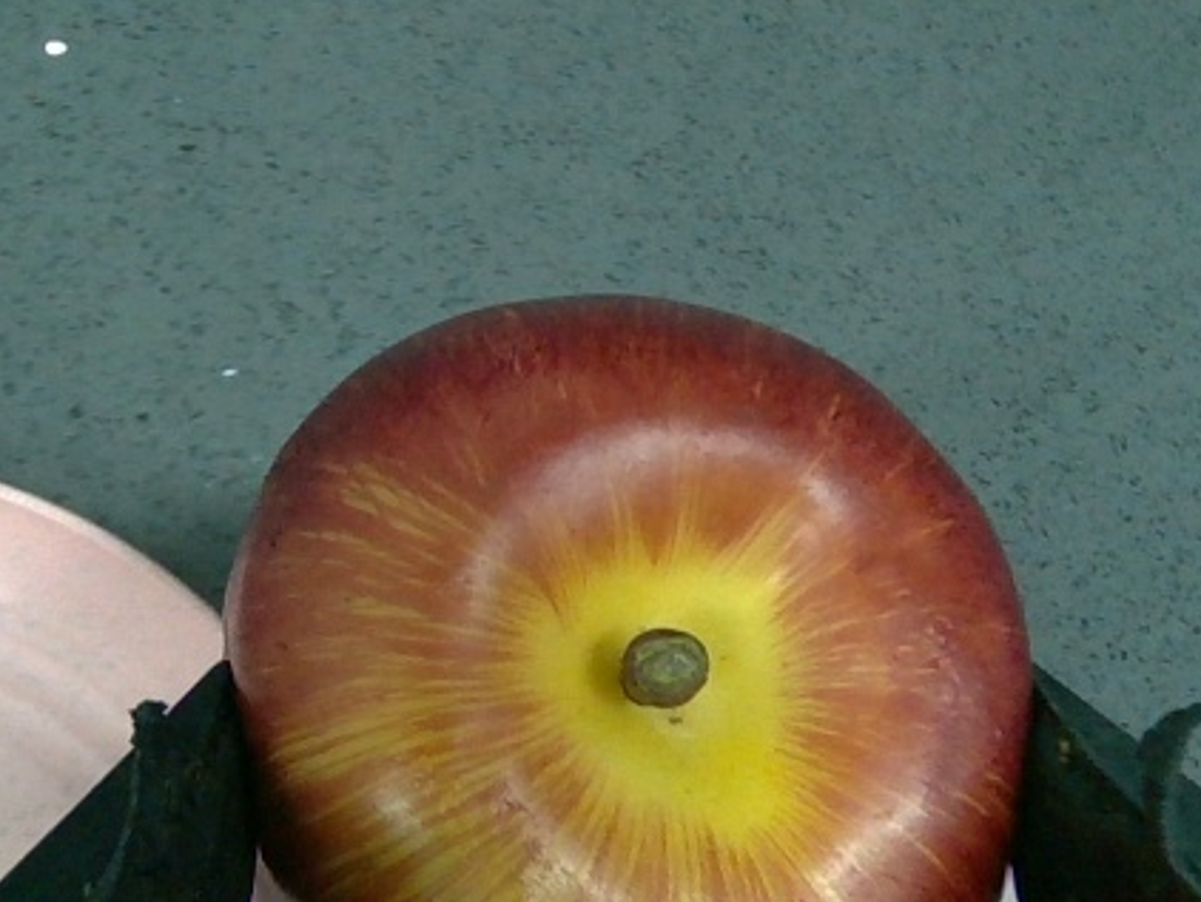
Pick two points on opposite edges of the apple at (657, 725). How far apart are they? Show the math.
Physical size ≈ 6.4 cm
Opposite edges: (257, 774), (1029, 680)
Size in pixels = √((1029 - 257)² + (774 - 680)²) = 778 px
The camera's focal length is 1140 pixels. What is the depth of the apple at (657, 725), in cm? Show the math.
Depth = focal length × physical size / size in pixels = 1140 × 6.4 / 778 = 9.4 cm
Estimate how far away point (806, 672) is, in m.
0.090
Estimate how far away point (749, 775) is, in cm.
8.8
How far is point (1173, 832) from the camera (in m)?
0.077
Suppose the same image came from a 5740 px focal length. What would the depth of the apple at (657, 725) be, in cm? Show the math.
Depth = focal length × physical size / size in pixels = 5740 × 6.4 / 778 = 47.2 cm
